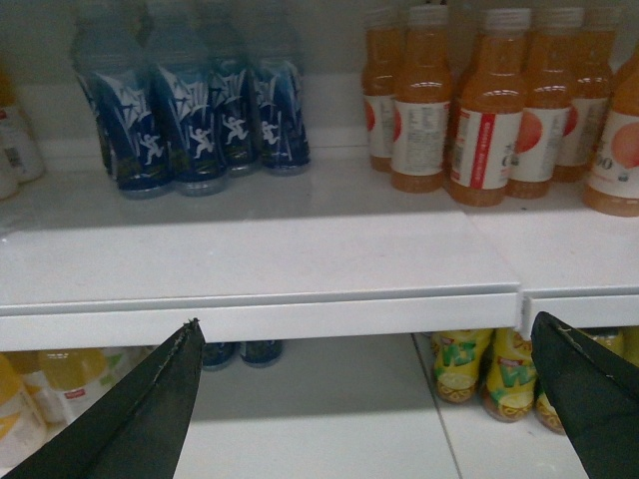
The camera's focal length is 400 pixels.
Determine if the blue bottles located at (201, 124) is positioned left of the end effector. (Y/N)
Y.
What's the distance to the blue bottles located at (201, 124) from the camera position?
0.455m.
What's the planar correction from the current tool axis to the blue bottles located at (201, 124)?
0.151m to the left, 0.035m down.
